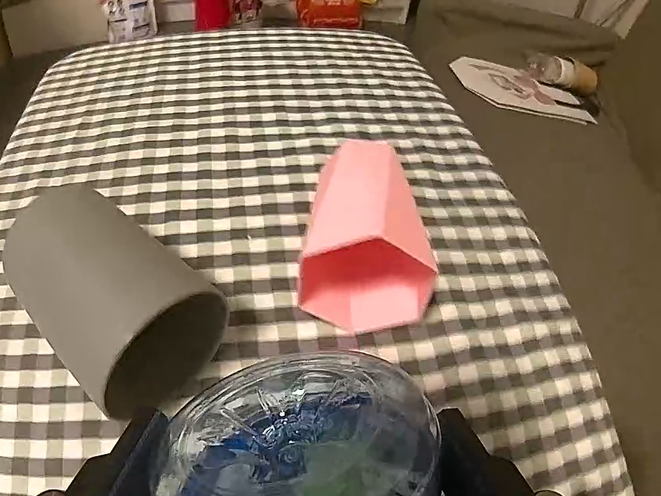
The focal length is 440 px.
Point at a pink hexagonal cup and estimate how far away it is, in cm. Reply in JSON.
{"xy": [368, 265], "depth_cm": 22.2}
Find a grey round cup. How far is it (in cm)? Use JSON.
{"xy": [130, 319], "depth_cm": 14.5}
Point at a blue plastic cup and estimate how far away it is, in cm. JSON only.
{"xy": [297, 483], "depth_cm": 7.9}
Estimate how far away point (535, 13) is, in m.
0.78
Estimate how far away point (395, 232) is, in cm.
18.2
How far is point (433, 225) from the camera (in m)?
0.27
